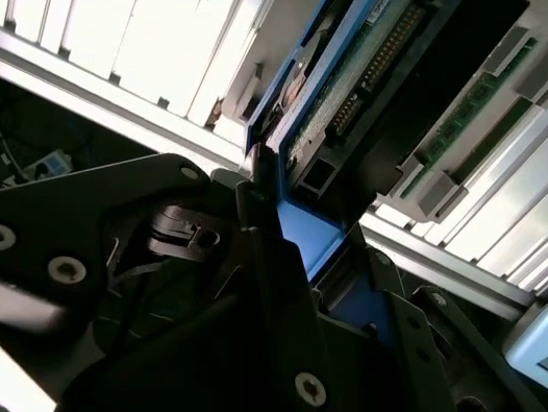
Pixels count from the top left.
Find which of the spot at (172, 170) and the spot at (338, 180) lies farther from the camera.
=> the spot at (338, 180)
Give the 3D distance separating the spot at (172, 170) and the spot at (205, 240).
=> about 2.0 cm
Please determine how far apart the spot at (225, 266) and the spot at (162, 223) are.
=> about 2.0 cm
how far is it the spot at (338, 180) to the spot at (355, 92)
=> about 2.7 cm
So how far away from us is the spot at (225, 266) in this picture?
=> about 10.0 cm
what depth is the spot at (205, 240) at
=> about 11.0 cm
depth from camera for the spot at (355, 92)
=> about 12.3 cm
